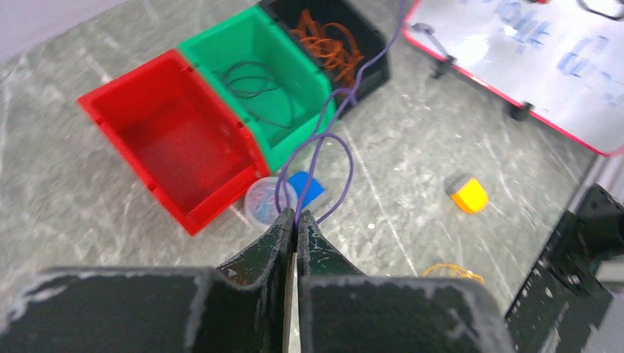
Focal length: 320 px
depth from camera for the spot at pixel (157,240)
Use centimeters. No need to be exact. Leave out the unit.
37
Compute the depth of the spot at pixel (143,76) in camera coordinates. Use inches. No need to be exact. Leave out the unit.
14
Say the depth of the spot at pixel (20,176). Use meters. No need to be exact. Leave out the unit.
0.36
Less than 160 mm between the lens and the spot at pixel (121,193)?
no
